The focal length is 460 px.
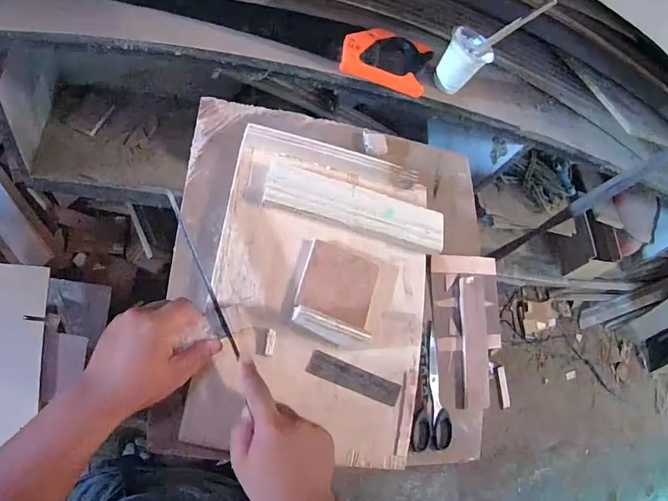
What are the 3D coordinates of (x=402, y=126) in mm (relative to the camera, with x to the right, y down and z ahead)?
(178, -302, 1111)

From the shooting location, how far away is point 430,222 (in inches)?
21.91

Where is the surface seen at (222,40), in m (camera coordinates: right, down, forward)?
(-0.137, -0.278, 0.551)

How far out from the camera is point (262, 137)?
527mm

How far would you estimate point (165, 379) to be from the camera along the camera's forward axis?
1.210ft

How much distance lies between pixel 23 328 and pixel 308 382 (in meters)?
0.558

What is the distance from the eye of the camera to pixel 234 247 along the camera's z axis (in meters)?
0.476

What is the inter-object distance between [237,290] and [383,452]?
23.6 cm

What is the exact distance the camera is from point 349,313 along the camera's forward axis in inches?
19.51

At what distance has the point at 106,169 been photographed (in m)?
0.959

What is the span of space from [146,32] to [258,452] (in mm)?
511

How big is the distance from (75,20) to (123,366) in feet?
1.477

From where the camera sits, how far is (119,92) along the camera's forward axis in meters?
0.904

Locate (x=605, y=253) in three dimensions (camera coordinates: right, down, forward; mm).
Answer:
(841, 17, 1229)

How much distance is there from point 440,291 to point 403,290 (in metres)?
0.067

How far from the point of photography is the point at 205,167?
519 millimetres

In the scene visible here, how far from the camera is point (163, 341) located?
370mm
